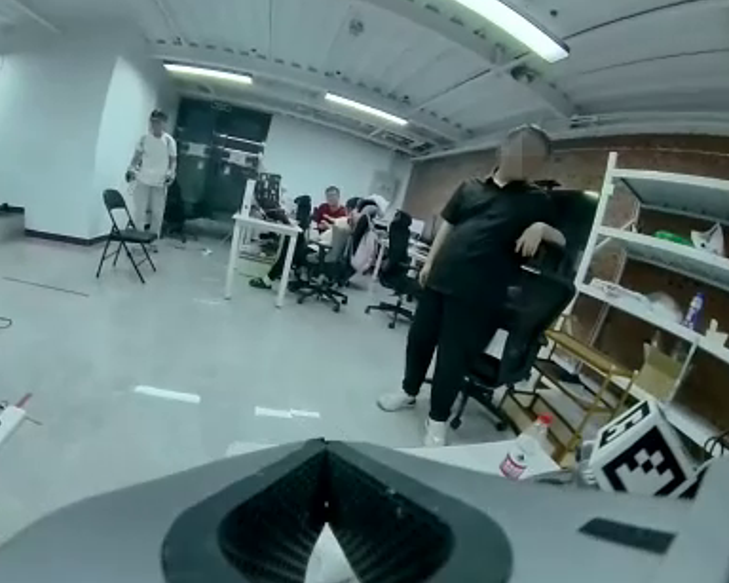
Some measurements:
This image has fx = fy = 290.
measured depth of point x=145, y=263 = 262 cm
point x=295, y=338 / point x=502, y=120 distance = 400 cm
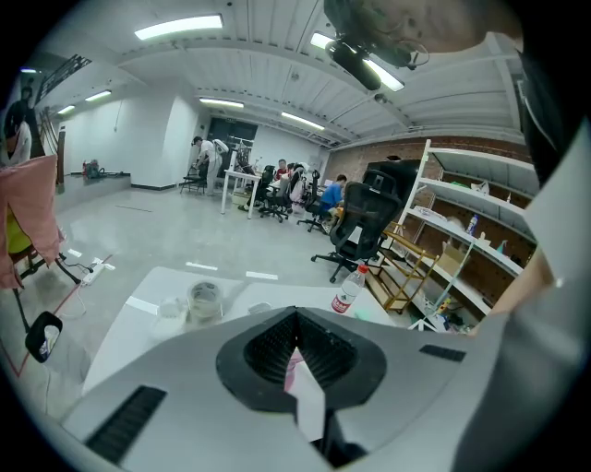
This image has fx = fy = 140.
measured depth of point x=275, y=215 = 316 cm
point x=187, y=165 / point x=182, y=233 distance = 379 cm
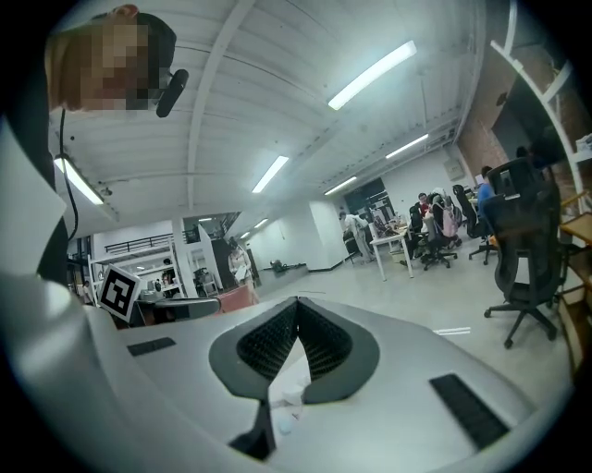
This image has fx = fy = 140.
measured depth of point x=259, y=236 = 580 cm
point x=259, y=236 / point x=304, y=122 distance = 470 cm
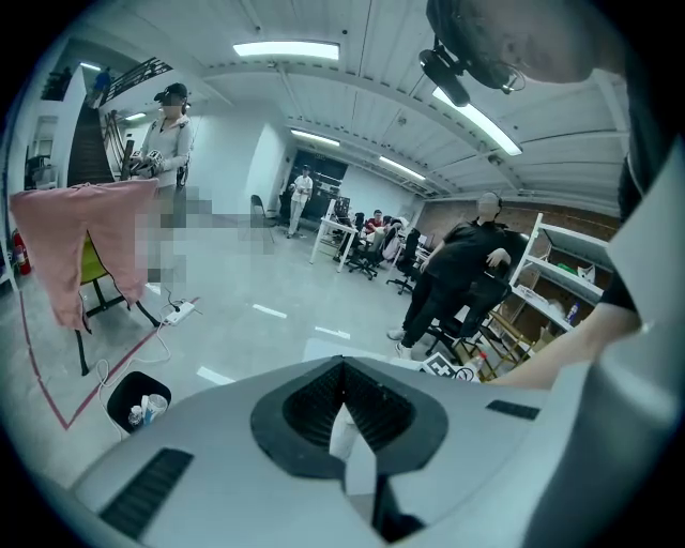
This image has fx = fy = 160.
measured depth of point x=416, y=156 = 308 cm
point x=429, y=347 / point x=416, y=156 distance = 401 cm
